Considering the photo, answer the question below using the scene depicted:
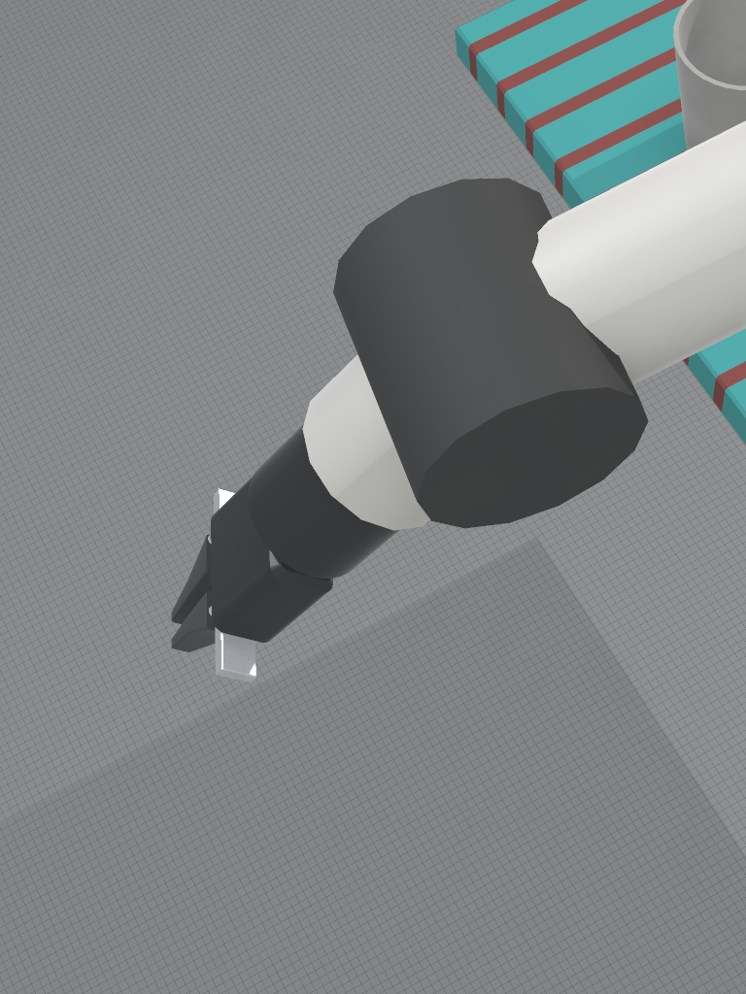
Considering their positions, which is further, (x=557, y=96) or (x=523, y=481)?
(x=557, y=96)

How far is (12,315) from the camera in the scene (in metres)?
2.151

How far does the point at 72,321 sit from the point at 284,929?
77.3 centimetres

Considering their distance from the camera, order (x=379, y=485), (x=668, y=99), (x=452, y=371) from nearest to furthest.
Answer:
(x=452, y=371) → (x=379, y=485) → (x=668, y=99)

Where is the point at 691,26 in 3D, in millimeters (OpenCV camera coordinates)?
(190, -281, 1080)

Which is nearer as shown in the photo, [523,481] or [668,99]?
[523,481]

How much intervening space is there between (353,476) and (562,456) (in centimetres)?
7.8

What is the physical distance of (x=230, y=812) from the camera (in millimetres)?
1848

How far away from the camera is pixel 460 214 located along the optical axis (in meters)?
0.601

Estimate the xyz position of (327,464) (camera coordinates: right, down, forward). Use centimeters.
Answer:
(-1.6, -1.2, 64.5)

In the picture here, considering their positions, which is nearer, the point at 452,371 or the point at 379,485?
the point at 452,371

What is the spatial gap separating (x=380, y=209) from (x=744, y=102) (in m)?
1.149

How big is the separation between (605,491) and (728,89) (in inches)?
37.93

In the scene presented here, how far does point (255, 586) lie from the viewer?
2.288 ft

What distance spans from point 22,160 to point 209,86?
251mm

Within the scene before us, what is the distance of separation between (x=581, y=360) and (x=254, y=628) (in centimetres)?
20.5

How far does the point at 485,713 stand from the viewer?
1869mm

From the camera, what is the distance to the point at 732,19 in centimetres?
109.3

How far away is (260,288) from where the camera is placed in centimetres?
213.4

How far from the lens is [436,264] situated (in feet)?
1.948

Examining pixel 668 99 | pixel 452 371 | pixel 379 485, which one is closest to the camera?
pixel 452 371

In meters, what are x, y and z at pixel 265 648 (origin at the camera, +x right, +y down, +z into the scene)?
(-0.114, 0.162, 1.926)

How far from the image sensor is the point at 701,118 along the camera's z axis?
108.0cm
